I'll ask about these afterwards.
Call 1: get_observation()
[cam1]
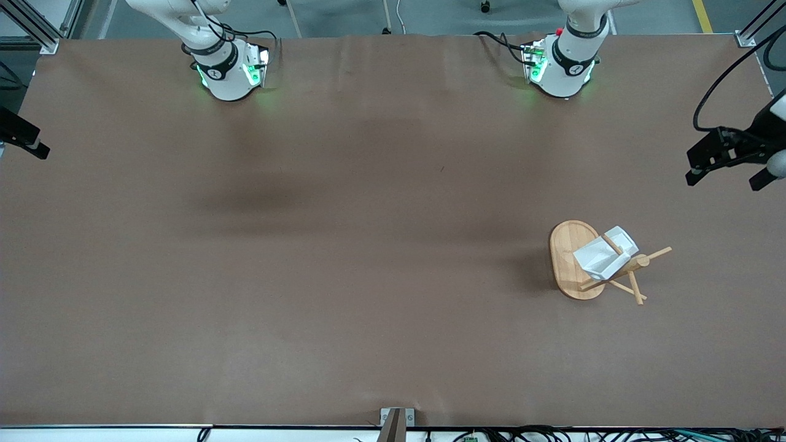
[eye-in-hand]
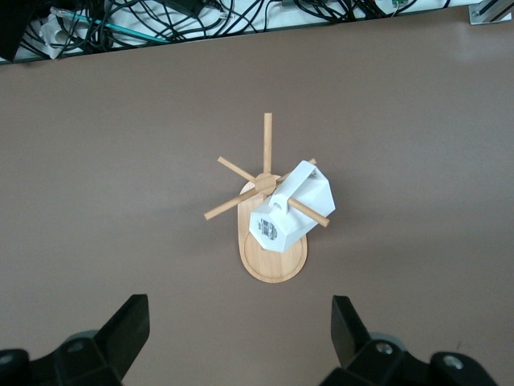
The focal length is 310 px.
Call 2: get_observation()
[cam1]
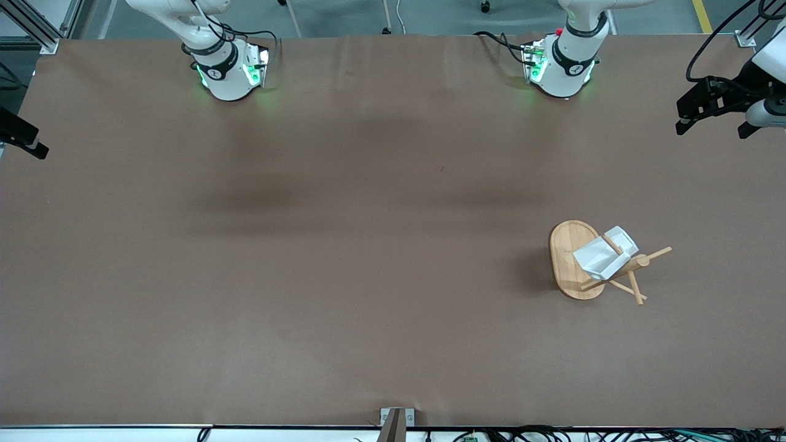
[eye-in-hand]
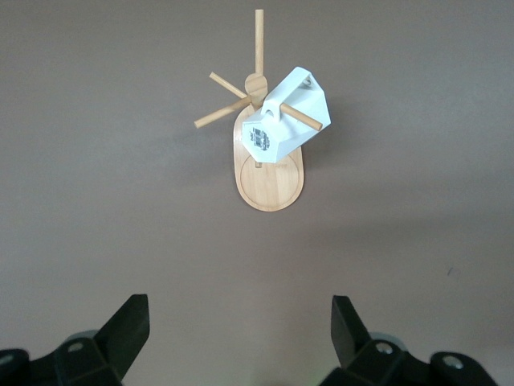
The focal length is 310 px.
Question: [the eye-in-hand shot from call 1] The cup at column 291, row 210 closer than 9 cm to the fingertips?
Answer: no

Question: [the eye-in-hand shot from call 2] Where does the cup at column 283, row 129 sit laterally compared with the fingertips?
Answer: Estimate: 3.8 cm right.

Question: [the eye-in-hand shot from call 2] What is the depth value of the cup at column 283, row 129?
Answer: Roughly 37.3 cm.

